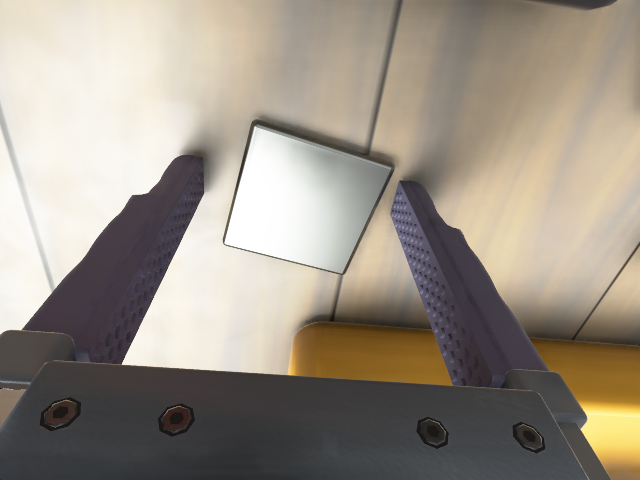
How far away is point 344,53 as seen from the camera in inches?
5.46

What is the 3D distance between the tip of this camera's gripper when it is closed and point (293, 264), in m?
0.041

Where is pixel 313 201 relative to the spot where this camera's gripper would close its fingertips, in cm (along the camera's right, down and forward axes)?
(0.5, 0.6, -0.2)

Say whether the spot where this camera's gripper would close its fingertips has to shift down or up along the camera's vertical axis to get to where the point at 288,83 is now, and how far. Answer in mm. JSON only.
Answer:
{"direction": "up", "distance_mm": 35}

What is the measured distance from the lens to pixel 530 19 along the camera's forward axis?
135 mm

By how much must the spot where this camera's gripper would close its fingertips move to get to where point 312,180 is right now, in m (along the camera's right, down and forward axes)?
(0.005, -0.002, -0.007)

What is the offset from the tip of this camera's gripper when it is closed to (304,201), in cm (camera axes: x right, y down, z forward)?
(0.1, 0.6, -0.2)

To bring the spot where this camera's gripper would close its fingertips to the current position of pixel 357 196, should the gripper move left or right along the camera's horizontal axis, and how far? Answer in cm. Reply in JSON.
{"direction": "right", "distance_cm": 2.4}

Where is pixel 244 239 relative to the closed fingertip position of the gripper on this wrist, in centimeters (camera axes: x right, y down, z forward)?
(-2.6, 2.2, 0.8)

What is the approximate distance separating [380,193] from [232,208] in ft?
0.206

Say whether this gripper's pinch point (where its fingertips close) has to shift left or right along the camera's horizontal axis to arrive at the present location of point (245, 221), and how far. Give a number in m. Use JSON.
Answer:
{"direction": "left", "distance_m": 0.024}

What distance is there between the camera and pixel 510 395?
0.066 metres

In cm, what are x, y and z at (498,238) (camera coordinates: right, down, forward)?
(8.4, -0.1, 18.4)

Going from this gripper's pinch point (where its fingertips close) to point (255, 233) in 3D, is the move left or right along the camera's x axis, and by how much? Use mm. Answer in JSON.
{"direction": "left", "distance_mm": 21}

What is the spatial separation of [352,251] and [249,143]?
0.066 m

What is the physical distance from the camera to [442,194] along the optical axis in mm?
171

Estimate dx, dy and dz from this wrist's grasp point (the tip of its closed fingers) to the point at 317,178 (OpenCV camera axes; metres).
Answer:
(0.007, -0.002, -0.007)

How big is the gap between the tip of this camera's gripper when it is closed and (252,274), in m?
0.053

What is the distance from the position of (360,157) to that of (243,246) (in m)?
0.065

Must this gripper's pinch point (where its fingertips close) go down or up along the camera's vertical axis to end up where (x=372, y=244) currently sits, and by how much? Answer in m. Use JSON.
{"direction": "down", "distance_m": 0.025}
